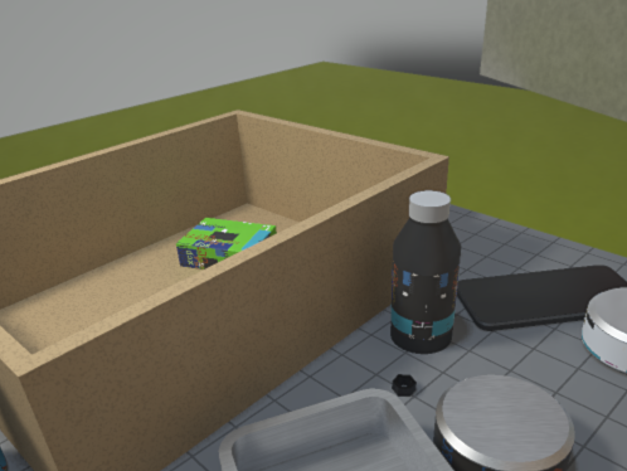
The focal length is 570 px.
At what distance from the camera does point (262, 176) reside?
715 millimetres

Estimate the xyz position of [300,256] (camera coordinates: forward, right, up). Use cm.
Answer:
(41.3, -1.0, -1.5)

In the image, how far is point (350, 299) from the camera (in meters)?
0.478

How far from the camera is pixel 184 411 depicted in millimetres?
368

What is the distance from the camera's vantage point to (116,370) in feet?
1.049

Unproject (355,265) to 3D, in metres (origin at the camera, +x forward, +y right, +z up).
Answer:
(0.470, 0.035, -0.025)

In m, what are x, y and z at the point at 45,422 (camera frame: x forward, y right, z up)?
(0.295, -0.143, -0.099)

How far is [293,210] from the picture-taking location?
696mm

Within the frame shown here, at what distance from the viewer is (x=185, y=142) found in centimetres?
66.1

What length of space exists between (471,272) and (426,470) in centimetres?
28.5

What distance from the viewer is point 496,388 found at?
37.3cm

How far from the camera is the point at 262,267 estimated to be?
1.269 ft

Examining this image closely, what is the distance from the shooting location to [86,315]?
53.5 cm
